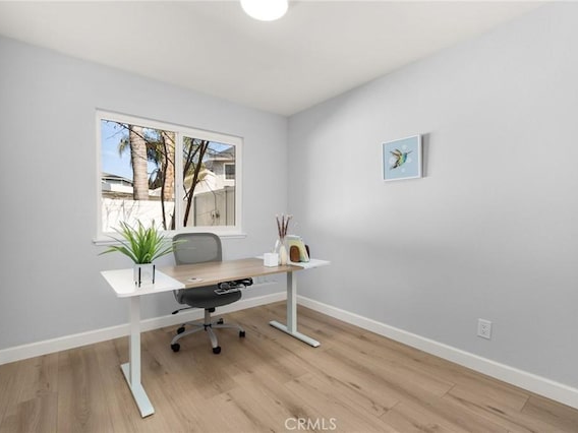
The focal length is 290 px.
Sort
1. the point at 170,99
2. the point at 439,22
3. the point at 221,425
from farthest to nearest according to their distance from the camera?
the point at 170,99 → the point at 439,22 → the point at 221,425

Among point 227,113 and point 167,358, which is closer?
point 167,358

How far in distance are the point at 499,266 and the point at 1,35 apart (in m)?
4.12

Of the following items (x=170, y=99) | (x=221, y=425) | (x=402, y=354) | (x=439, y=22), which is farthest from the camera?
(x=170, y=99)

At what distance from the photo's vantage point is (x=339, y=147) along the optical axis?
10.6ft

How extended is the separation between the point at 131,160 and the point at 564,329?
148 inches

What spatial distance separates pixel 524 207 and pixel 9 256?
12.5 ft

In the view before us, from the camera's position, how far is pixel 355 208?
3.07 meters

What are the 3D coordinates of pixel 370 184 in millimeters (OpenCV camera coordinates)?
(842, -329, 2915)

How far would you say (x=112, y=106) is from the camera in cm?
269

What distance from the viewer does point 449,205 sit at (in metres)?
2.30

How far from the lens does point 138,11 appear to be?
196 cm

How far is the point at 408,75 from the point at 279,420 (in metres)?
2.87

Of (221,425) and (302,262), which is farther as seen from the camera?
(302,262)

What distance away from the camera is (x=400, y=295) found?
8.65 feet

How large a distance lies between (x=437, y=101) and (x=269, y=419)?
8.65 ft

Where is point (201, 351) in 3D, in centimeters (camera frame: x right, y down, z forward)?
(-75, 116, 248)

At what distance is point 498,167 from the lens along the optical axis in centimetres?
203

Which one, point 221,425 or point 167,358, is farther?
point 167,358

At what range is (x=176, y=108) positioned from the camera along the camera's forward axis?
3071 millimetres

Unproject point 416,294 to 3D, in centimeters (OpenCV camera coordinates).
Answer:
(114, 69, 252)

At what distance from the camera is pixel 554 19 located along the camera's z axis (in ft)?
5.91

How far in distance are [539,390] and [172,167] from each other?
362cm
